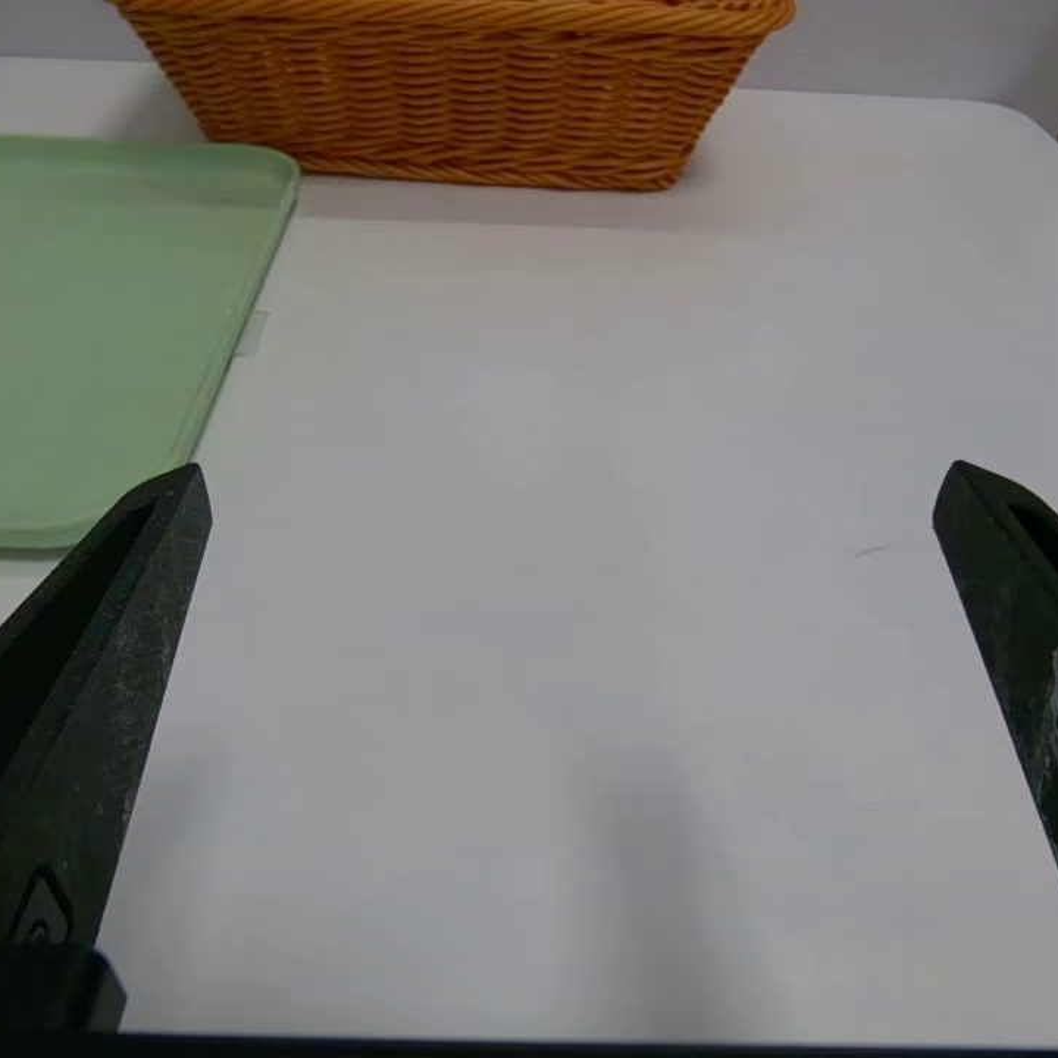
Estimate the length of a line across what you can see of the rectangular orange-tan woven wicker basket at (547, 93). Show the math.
Actual span ≈ 23.7 cm
Opposite edges: (181, 94), (725, 94)
Span in pixels = 725 - 181 = 544 px
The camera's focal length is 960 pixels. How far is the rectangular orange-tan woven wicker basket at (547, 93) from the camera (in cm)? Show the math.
Distance = focal length · actual span / span in pixels = 960 · 23.7 / 544 = 41.8 cm
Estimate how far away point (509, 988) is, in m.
0.18
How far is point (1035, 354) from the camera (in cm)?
35.6
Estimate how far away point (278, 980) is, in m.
0.18
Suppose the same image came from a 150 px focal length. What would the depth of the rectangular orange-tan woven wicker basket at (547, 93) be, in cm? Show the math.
Distance = focal length · actual span / span in pixels = 150 · 23.7 / 544 = 6.5 cm
